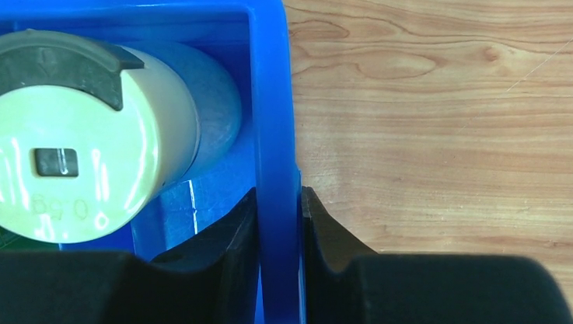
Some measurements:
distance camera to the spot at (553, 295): 3.1 cm
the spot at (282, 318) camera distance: 11.8 cm
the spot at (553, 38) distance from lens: 17.8 cm
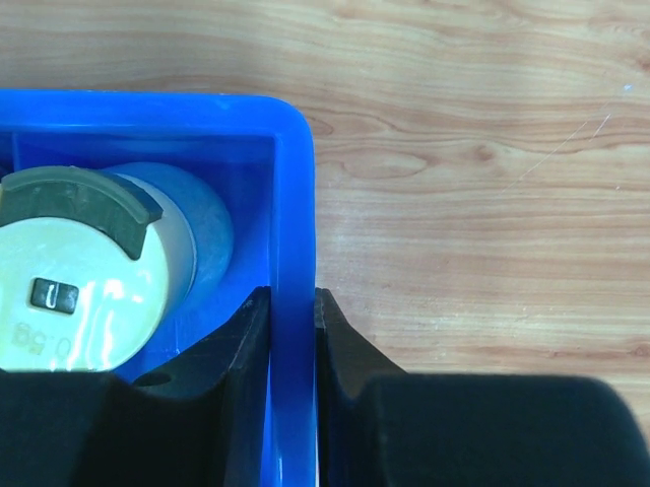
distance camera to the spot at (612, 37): 22.5 cm
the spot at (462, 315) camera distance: 24.8 cm
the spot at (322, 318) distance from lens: 11.1 cm
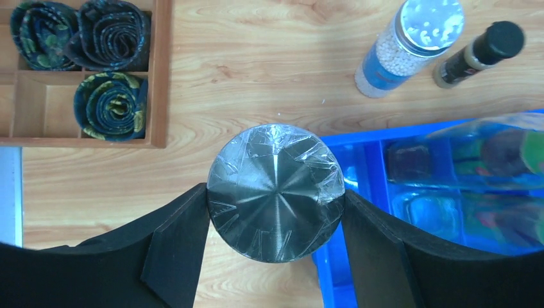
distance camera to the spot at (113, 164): 38.1 cm
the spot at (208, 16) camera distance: 39.8 cm
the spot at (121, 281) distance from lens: 6.1 cm
